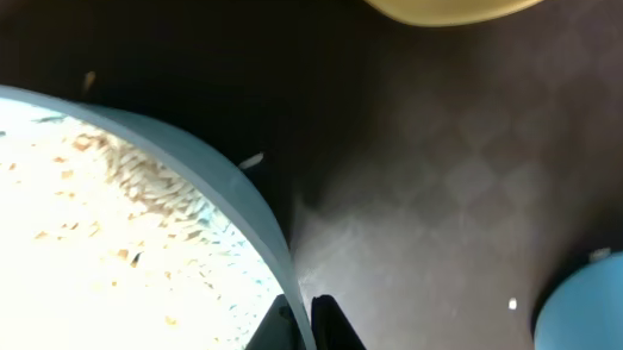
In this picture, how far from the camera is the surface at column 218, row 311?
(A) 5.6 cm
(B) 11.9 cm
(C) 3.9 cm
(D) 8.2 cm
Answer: B
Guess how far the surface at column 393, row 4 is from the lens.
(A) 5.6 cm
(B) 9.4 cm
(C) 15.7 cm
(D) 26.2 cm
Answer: B
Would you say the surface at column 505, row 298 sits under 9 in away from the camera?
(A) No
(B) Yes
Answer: B
